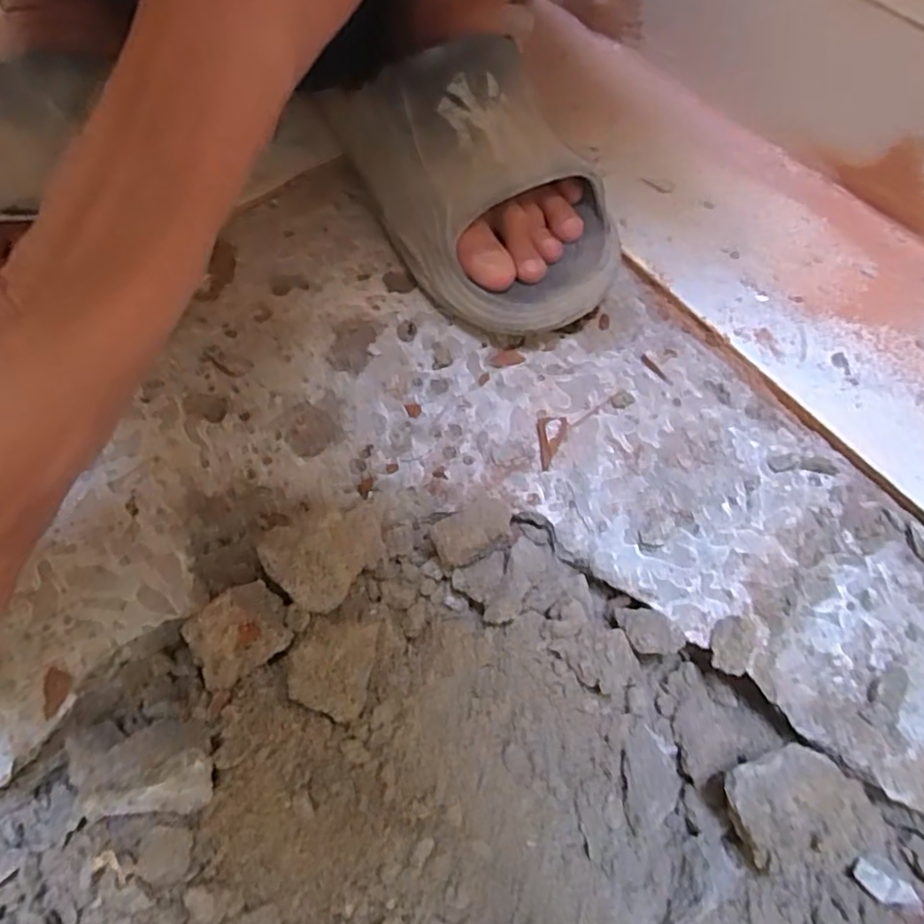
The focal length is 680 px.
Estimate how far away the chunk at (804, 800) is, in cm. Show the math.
Edge pixels: (730, 817), (882, 818)
Physical size ≈ 6.3 cm
Size in pixels = sqrt((882 - 730)^2 + (818 - 817)^2) = 152 px
Distance = focal length * physical size / size in pixels = 680 * 6.3 / 152 = 28.2 cm
